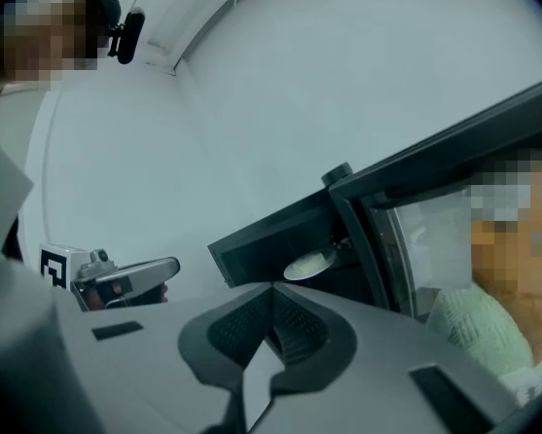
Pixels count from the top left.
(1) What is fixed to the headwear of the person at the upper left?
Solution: A small black device
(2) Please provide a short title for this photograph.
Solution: Gripper Before a Dark Open Appliance
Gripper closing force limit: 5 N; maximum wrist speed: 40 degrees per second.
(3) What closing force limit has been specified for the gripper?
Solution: The specified closing force limit is 5 N.
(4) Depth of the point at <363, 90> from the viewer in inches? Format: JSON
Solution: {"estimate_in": 17.9}
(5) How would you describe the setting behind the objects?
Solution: The setting is an indoor space with plain, pale walls.
